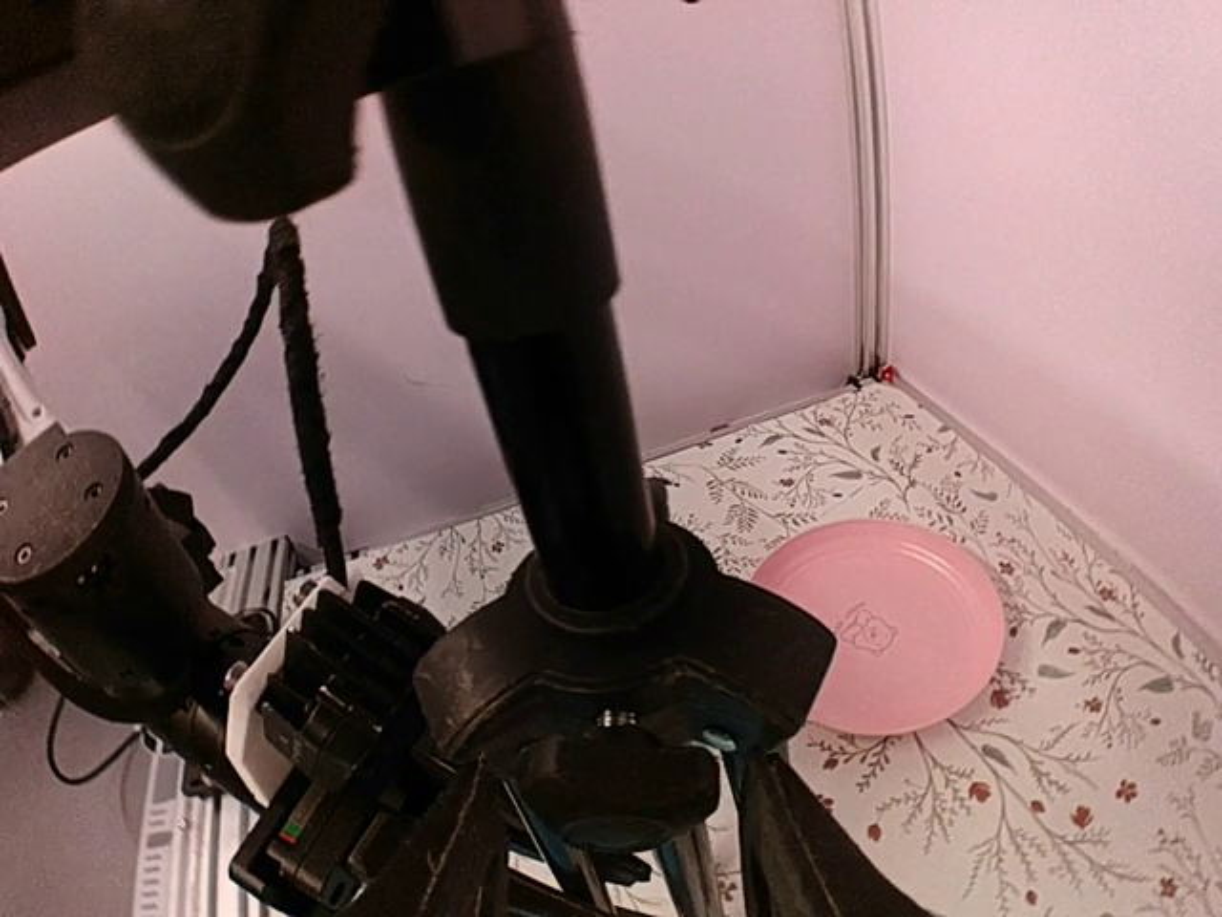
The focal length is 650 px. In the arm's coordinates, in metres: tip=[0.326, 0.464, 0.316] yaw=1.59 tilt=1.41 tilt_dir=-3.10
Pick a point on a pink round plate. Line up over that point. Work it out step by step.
Pink round plate: pixel (909, 602)
Spot straight below the gripper: (622, 787)
Error right in the image ≈ 0.179 m
Error up in the image ≈ 0.261 m
Image right, in the arm's axes = (cos(yaw), sin(yaw)) = (cos(1.59), sin(1.59)) = (-0.019, 1.000)
Image up, in the arm's axes = (-sin(yaw), cos(yaw)) = (-1.000, -0.019)
Move = error right × image right + error up × image up = 0.179 × (-0.019, 1.000) + 0.261 × (-1.000, -0.019) = (-0.264, 0.174) m
Goal = tip + move = (0.326, 0.464) + (-0.264, 0.174) = (0.062, 0.638) m
Distance to move = √((-0.264)² + 0.174²) = 0.316 m
Already lined up (within 0.02 m)? 0.316 ≥ 0.02, so no
